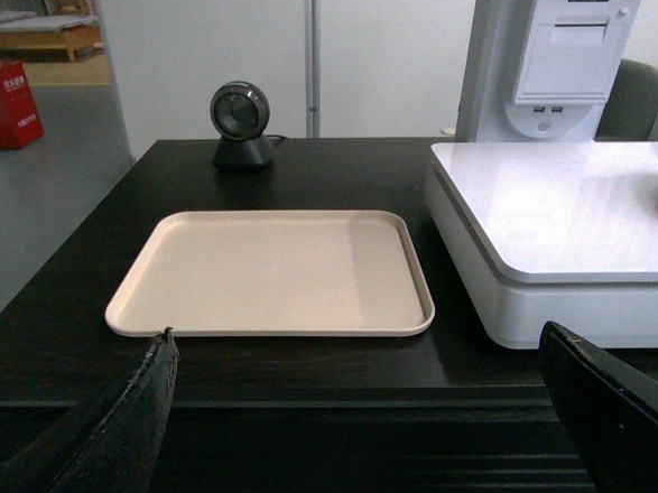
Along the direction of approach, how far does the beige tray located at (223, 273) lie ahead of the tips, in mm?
322 mm
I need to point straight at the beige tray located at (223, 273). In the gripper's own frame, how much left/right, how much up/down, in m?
0.106 m left / 0.210 m down
